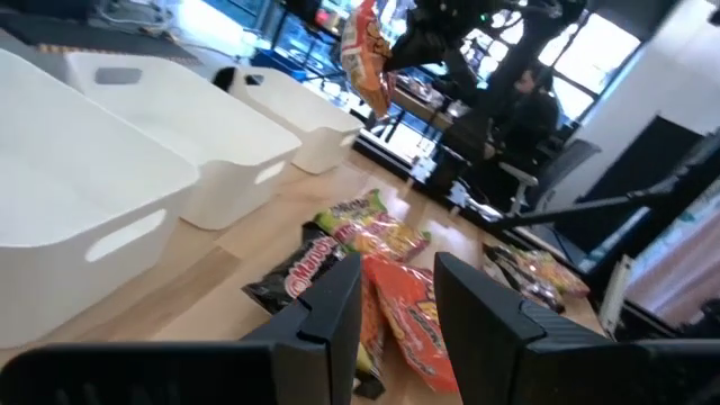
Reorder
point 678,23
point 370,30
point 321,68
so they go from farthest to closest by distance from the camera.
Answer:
point 321,68
point 678,23
point 370,30

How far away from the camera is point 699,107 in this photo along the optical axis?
3361 millimetres

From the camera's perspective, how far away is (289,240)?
1.295 feet

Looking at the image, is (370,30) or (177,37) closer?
(370,30)

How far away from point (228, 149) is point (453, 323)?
41.3 cm

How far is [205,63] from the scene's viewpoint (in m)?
3.859

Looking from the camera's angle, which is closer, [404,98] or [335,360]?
[335,360]

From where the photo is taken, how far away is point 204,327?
257 mm

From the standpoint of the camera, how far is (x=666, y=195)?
0.661 m

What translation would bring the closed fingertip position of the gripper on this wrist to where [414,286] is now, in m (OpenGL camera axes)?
(0.038, -0.055, -0.231)

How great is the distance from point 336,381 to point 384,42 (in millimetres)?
471

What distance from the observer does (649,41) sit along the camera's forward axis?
3332 millimetres

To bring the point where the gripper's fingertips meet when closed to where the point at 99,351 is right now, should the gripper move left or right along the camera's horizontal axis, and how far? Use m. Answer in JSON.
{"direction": "left", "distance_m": 0.036}

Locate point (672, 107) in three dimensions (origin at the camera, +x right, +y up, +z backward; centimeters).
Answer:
(293.3, 94.3, -341.9)

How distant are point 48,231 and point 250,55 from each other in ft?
17.121

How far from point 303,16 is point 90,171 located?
5.299 metres

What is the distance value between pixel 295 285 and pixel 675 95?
14.599 ft

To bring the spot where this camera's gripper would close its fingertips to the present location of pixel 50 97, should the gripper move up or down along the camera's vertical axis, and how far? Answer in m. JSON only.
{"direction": "up", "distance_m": 0.101}

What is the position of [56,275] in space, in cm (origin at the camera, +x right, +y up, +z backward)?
(-15.4, -3.4, -18.0)

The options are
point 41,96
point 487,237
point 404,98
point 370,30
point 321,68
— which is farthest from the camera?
point 321,68

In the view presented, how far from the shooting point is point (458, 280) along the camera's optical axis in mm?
84

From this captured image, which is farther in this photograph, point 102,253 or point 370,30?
point 370,30

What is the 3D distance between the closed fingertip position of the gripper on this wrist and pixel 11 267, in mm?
171

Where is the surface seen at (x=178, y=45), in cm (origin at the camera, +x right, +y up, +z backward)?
(-201.8, 175.7, -393.5)

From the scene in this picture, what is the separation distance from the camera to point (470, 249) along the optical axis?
2.058 feet

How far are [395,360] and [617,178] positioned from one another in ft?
13.617

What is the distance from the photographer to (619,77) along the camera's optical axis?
11.426 ft
